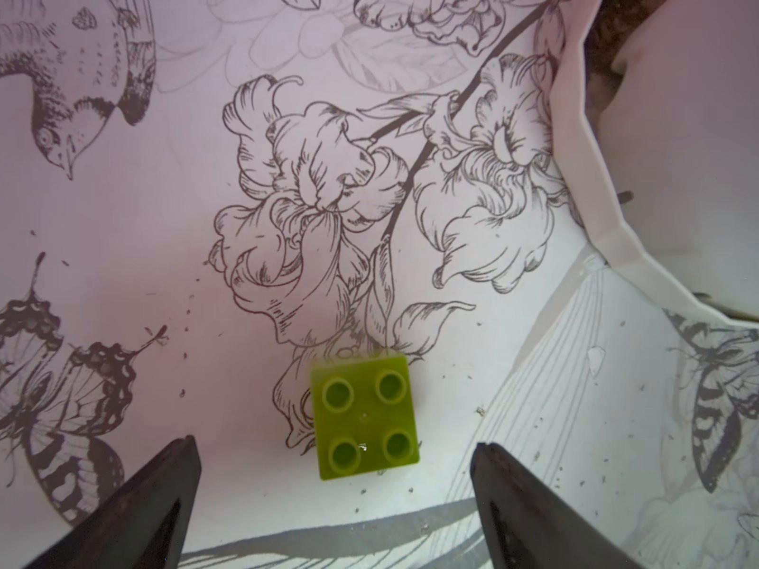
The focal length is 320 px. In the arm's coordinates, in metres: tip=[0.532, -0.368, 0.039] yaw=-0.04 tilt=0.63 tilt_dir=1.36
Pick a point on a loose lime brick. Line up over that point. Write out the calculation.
Loose lime brick: pixel (365, 415)
Going straight down, the gripper lands at: (338, 460)
Offset right in the image: about 0.008 m
Offset up in the image: about 0.011 m
Image right, in the arm's axes = (cos(yaw), sin(yaw)) = (cos(-0.04), sin(-0.04)) = (0.999, -0.040)
Image up, in the arm's axes = (-sin(yaw), cos(yaw)) = (0.040, 0.999)
Move = offset right * image right + offset up * image up = 0.008 * (0.999, -0.040) + 0.011 * (0.040, 0.999) = (0.008, 0.011) m
New position = tip + move = (0.532, -0.368) + (0.008, 0.011) = (0.540, -0.357) m
Length of the move = sqrt(0.008^2 + 0.011^2) = 0.014 m
Lined up before the move (within 0.02 m)? 0.014 < 0.02, so yes
